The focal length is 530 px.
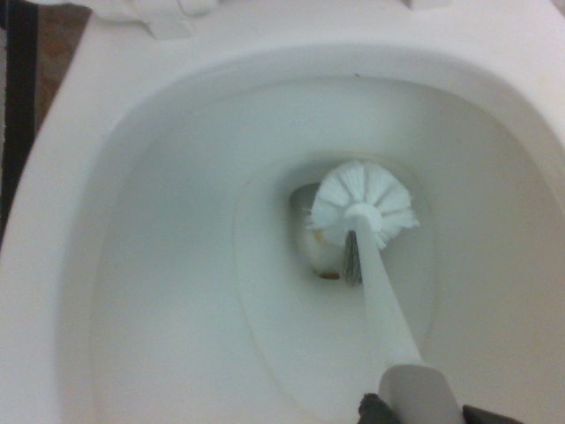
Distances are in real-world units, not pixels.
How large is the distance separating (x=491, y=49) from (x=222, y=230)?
0.235m

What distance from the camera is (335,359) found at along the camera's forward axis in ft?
1.446

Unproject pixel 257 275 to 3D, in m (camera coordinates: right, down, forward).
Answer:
(-0.022, 0.059, 0.457)

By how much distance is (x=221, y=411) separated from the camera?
37.8 centimetres

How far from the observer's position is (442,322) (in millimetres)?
407

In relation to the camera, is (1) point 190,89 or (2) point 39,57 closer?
(1) point 190,89

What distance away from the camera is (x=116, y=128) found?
0.287m

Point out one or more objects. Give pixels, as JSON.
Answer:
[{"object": "white plastic toilet brush", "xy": [364, 206]}]

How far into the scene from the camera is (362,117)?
37.6 centimetres

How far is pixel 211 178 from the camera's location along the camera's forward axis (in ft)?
1.261

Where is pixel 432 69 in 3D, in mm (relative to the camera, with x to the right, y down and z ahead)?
(81, -75, 294)

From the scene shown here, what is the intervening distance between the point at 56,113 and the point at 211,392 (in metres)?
0.218

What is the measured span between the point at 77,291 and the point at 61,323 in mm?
19

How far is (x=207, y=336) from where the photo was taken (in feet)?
1.317

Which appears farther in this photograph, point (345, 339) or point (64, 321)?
point (345, 339)

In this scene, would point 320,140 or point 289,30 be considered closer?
point 289,30

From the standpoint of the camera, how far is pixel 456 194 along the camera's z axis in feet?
1.281

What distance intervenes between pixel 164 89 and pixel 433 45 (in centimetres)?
14.5
